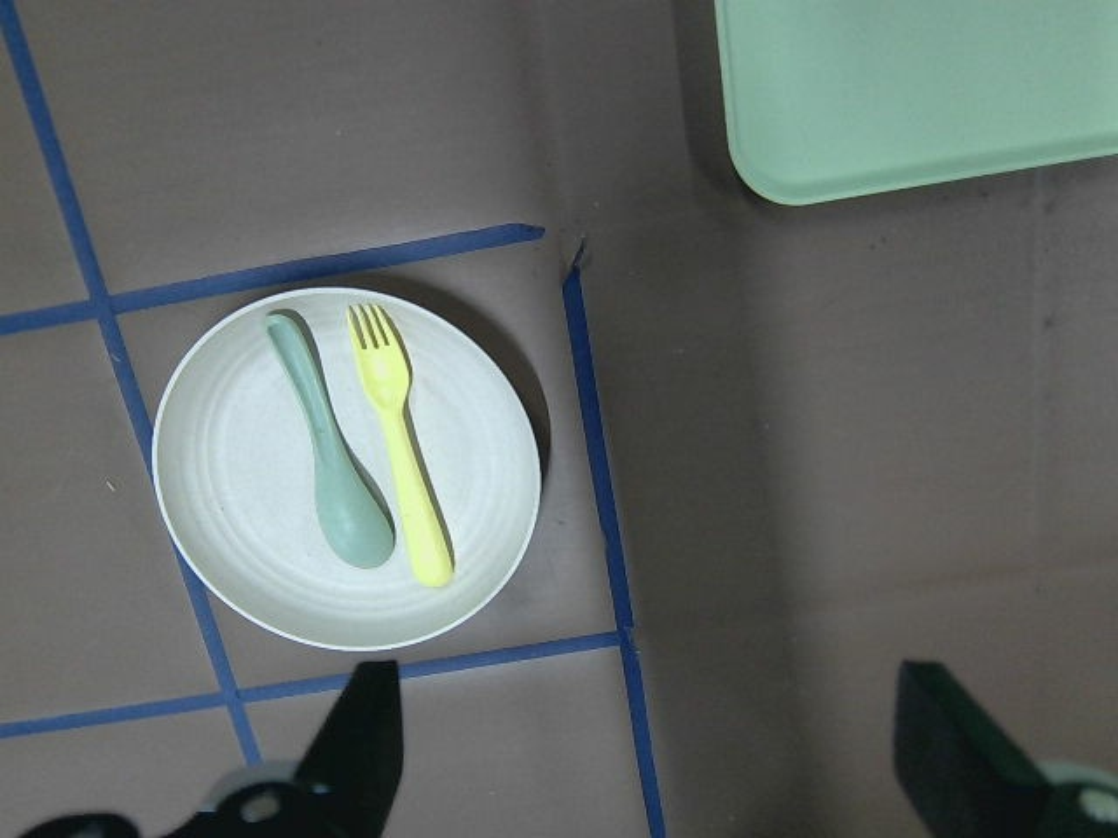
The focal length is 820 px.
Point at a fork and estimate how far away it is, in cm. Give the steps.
Pixel: (378, 350)
Edges: (368, 305), (438, 586)
Apparent span = √((438 - 368)² + (586 - 305)²) = 290 px
Actual span ≈ 15.9 cm
Distance from the camera = focal length × actual span / apparent span = 820 × 15.9 / 290 = 45.0 cm
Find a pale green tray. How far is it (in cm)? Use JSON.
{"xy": [856, 96], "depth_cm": 39.2}
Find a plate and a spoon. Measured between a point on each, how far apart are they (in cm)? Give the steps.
Plate: pixel (231, 449), depth ≈ 43.9 cm
Spoon: pixel (355, 524), depth ≈ 44.6 cm
Difference in the image plane ≈ 7.7 cm
Depth difference = 44.6 - 43.9 = 0.7 cm
Distance = √(difference in the image plane² + depth difference²) = √(7.7² + 0.7²) = 7.7 cm
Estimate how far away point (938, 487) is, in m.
0.45
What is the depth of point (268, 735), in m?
0.49
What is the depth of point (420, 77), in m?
0.39
